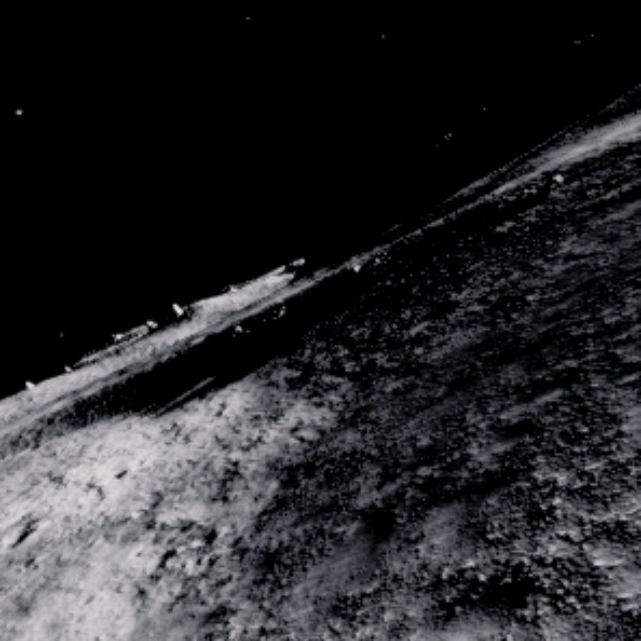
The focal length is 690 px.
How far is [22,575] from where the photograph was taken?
16.2m

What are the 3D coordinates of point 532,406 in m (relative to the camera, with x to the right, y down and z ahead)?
(2.64, 1.05, 8.42)

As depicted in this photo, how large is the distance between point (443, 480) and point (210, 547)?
6.13m

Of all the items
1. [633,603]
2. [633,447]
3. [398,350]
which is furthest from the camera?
[398,350]

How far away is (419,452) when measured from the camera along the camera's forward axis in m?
9.99

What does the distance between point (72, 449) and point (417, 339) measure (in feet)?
72.5

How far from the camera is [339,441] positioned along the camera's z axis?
1418 centimetres

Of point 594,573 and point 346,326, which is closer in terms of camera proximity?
point 594,573

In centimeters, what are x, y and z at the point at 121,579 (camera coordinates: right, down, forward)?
(-326, 433, 1324)

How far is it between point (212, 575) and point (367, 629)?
575 cm

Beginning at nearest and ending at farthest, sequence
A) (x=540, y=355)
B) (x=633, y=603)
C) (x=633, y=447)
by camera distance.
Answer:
(x=633, y=603) < (x=633, y=447) < (x=540, y=355)

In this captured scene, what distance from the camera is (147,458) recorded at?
24.1m

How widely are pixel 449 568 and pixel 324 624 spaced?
1.46 metres

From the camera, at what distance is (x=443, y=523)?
703cm

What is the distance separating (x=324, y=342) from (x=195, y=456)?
7.76 meters

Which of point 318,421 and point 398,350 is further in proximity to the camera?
point 398,350

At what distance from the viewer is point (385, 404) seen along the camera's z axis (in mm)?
14408

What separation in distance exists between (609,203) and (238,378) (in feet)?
59.5

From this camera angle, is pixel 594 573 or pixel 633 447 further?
pixel 633 447

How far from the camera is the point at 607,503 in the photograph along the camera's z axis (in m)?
5.14

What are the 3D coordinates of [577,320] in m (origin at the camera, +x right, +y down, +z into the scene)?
(4.08, -0.01, 10.50)

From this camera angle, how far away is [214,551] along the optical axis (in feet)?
41.6

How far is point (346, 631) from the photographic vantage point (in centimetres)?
632
